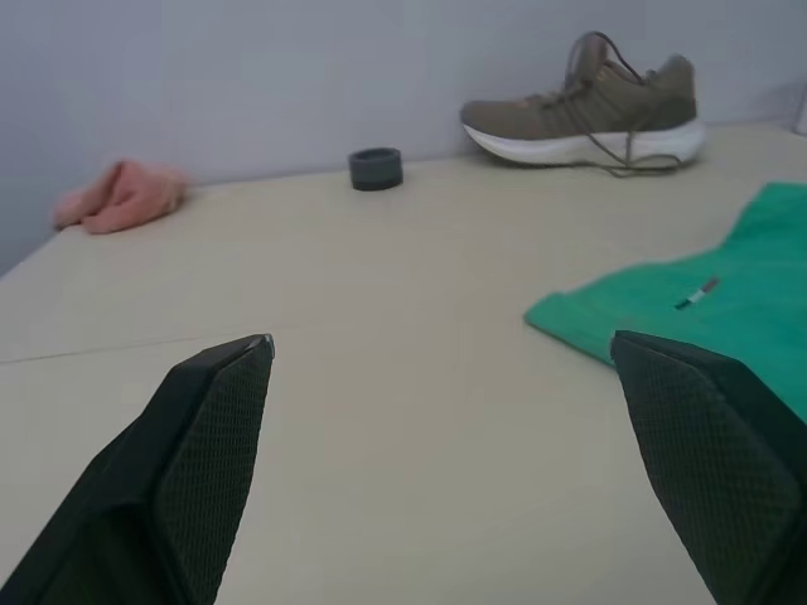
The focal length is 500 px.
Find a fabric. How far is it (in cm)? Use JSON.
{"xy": [133, 194], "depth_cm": 56.8}
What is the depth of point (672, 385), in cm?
8.1
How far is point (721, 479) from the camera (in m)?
0.069
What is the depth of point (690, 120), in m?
0.552
